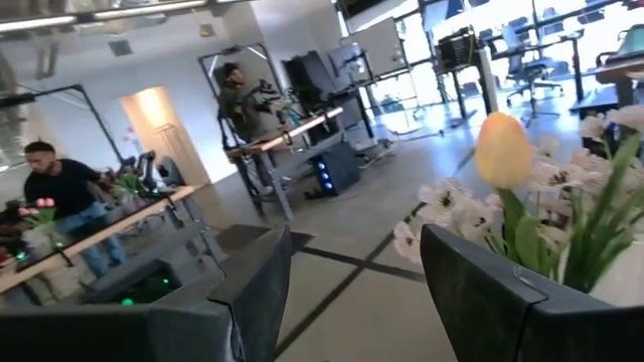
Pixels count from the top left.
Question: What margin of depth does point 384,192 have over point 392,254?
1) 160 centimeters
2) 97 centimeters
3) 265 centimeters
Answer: 2

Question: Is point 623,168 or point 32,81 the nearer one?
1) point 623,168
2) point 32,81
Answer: 1

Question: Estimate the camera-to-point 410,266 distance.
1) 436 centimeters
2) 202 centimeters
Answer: 2

